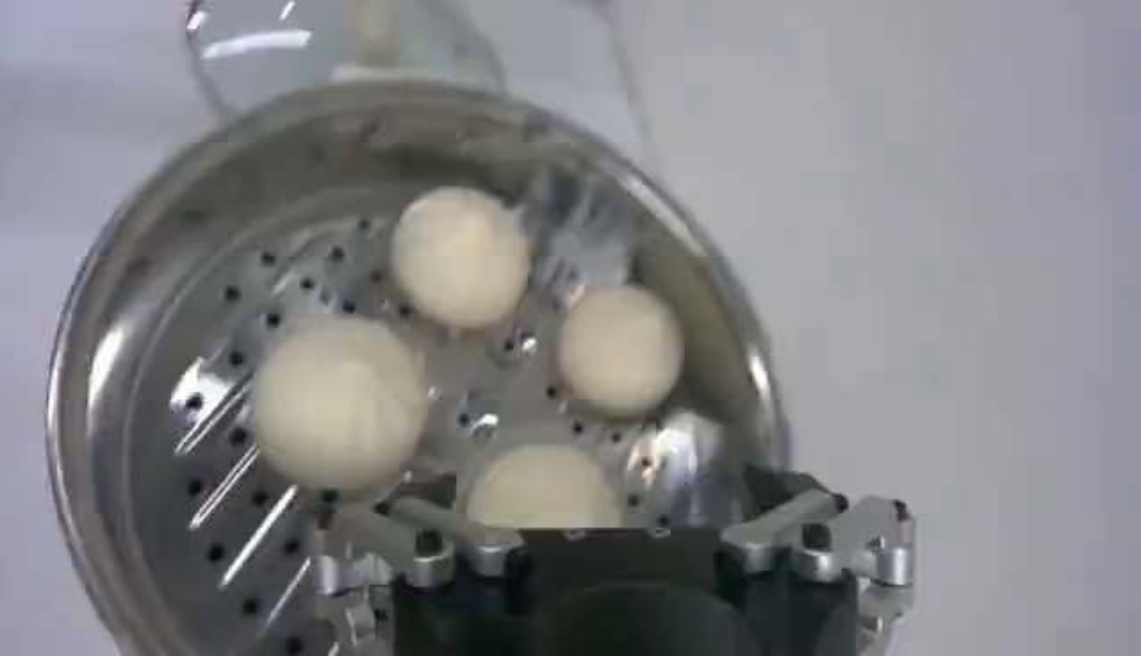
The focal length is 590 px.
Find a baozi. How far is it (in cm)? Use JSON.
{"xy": [341, 403], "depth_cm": 24.0}
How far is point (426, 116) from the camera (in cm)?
29.9
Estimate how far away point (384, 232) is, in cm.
32.8
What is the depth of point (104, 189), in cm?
42.0
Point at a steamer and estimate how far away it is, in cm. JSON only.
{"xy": [134, 321], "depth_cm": 23.7}
